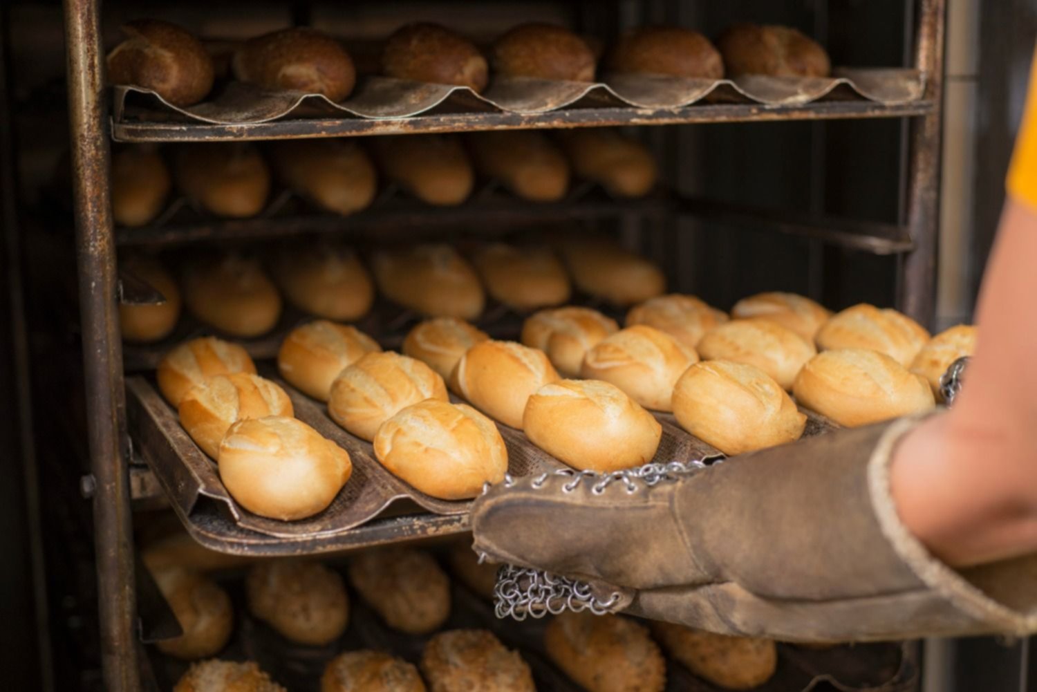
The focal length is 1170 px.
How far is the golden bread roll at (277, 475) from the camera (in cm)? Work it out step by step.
Opposite edges: (217, 466), (352, 466)
Real size ~ 18.3 cm
Apparent size = 352 - 217 = 135 px
Distance from the camera = focal length * real size / apparent size = 1170 * 18.3 / 135 = 158.6 cm
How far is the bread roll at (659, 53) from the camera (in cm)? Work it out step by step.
Opposite edges: (610, 56), (723, 63)
Real size ~ 22.1 cm
Apparent size = sqrt((723 - 610)**2 + (63 - 56)**2) = 113 px
Distance from the camera = focal length * real size / apparent size = 1170 * 22.1 / 113 = 228.8 cm
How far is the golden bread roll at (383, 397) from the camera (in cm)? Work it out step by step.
Opposite edges: (333, 420), (431, 368)
Real size ~ 18.4 cm
Apparent size = sqrt((431 - 333)**2 + (420 - 368)**2) = 111 px
Distance from the camera = focal length * real size / apparent size = 1170 * 18.4 / 111 = 193.9 cm
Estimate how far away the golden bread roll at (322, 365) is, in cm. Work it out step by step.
Opposite edges: (290, 384), (352, 326)
Real size ~ 15.5 cm
Apparent size = sqrt((352 - 290)**2 + (384 - 326)**2) = 85 px
Distance from the camera = focal length * real size / apparent size = 1170 * 15.5 / 85 = 213.4 cm
